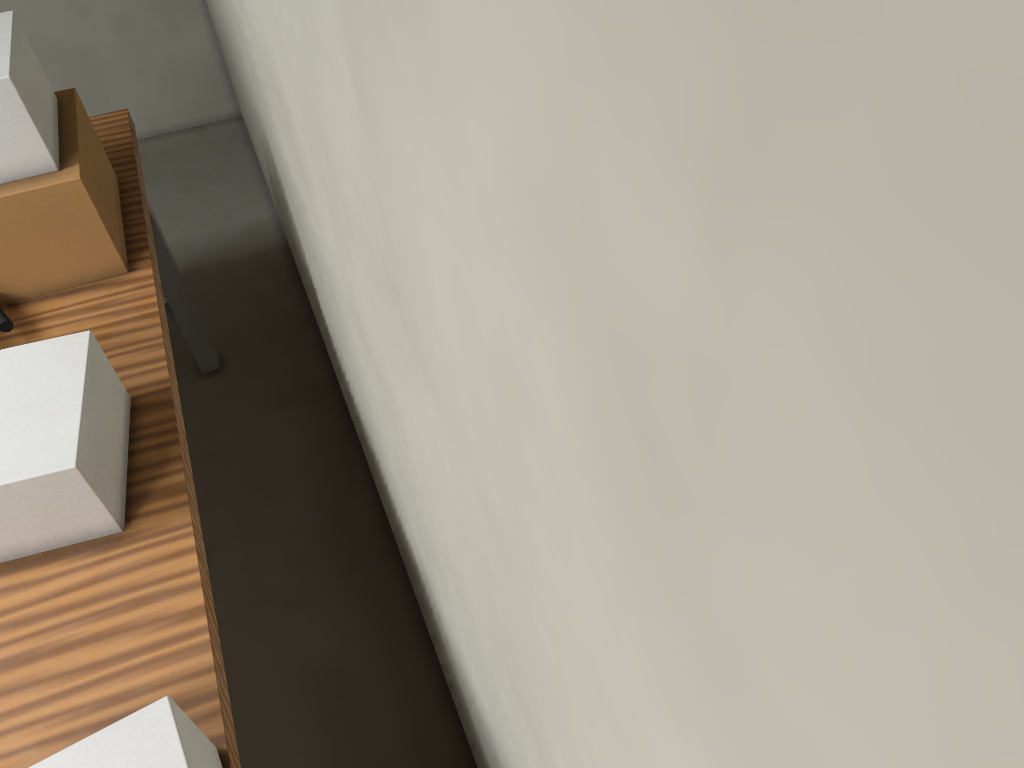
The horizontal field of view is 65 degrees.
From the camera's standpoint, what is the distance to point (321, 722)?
1819 mm

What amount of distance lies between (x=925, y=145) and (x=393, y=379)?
68.7cm

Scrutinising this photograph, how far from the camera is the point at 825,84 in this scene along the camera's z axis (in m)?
0.098

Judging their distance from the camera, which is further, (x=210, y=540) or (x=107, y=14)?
(x=107, y=14)

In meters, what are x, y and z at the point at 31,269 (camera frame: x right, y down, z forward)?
(-0.910, -0.217, 1.518)

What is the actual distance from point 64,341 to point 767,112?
4.372ft

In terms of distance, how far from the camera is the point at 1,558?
45.01 inches

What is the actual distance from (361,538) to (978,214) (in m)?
2.156

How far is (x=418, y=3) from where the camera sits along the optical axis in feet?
0.857

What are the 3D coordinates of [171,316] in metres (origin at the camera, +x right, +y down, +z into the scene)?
(-1.033, -0.205, 2.429)

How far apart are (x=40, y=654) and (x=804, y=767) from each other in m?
1.151

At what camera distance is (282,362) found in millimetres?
2620

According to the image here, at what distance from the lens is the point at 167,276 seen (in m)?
2.317

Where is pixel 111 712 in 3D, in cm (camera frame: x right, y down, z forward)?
(-49.8, 40.8, 99.6)

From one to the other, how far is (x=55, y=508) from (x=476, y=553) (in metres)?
0.806

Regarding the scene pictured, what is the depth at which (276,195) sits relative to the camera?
8.395 feet

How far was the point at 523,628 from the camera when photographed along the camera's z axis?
47.3cm

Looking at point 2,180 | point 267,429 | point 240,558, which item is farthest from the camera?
point 267,429

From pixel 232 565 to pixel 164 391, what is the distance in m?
0.884

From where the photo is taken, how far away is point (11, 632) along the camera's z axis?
1.076 m

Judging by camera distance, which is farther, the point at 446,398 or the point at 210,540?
the point at 210,540

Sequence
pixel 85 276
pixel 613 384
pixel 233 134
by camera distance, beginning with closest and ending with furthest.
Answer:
1. pixel 613 384
2. pixel 85 276
3. pixel 233 134

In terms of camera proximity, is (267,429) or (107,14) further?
(107,14)
